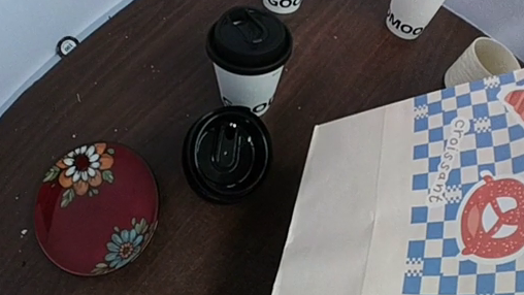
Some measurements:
Operator: how wide would u say the black lid near column 226, row 151 is
(in centimeters) Round it. Spell it out.
Robot: Nine centimetres.
Operator: Depth estimate for the red flowered bowl, please. (in centimeters) Round it. Spell it out.
Robot: Thirty-six centimetres.
Operator: Between the cup near column 415, row 5 and the black lid near column 226, row 151, which is nearer the lens?
Robot: The black lid.
